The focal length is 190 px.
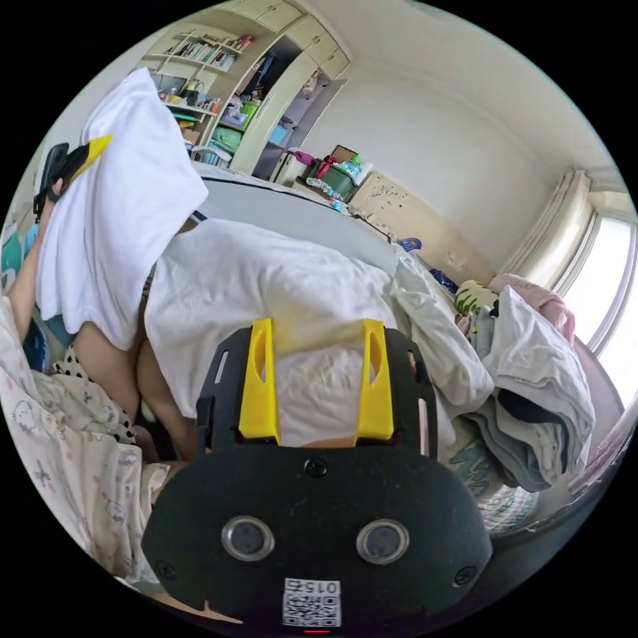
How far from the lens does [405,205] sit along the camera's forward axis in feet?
8.818

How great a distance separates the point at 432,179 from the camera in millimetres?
2310

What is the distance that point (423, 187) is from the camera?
2.450 meters

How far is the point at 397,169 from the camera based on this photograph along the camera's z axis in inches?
97.83

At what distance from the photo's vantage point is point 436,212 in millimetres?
2537

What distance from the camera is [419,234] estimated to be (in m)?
2.780

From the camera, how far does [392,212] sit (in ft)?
9.205

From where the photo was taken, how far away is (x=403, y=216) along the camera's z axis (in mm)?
2766
